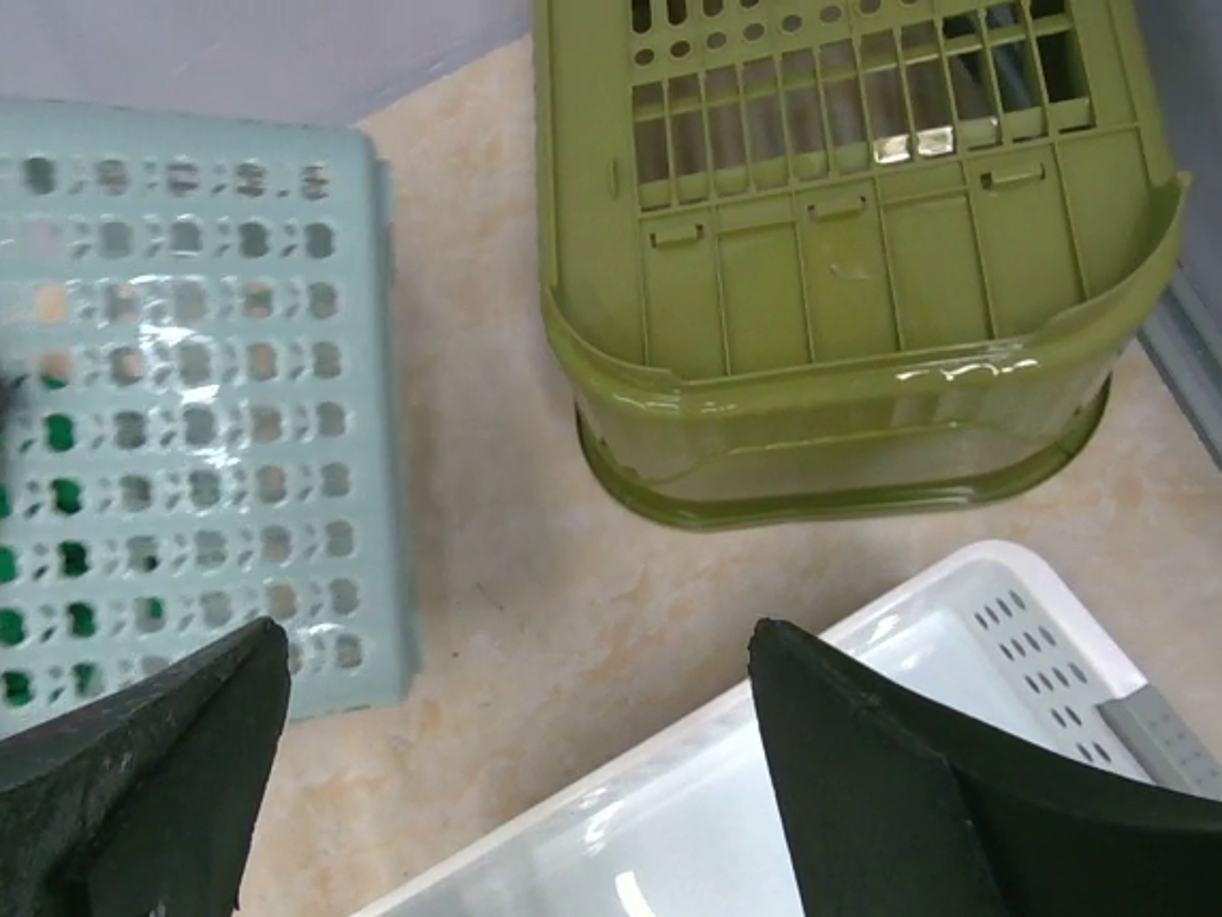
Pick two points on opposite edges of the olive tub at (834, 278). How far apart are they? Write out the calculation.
Real size ≈ 23.5 cm
Edges: (539, 266), (1176, 266)
Size in the image = 1176 - 539 = 637 px
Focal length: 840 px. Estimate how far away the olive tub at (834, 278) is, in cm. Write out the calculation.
Distance from the camera = focal length · real size / size in the image = 840 · 23.5 / 637 = 31.0 cm
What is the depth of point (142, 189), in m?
0.301
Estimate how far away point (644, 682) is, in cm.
45.7
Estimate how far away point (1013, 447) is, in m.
0.378
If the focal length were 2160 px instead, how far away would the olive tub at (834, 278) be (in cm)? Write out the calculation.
Distance from the camera = focal length · real size / size in the image = 2160 · 23.5 / 637 = 79.7 cm
